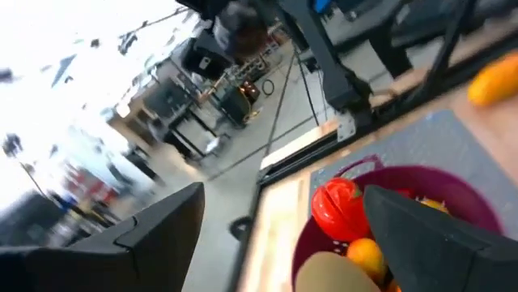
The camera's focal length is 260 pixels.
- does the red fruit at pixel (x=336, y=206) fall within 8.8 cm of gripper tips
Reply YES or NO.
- NO
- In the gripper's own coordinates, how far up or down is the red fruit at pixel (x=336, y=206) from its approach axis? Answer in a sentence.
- In the gripper's own frame, the vertical correction needed to align with the red fruit at pixel (x=336, y=206) is 6.4 cm down.
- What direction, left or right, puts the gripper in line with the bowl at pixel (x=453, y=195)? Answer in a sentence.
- For alignment with the bowl at pixel (x=453, y=195), the direction of travel is right.
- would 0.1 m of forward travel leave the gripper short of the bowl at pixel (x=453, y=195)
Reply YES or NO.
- NO
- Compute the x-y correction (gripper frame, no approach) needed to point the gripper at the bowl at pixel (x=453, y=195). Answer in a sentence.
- The sideways and vertical offset from the gripper's axis to the bowl at pixel (x=453, y=195) is 13.5 cm right and 4.4 cm down.
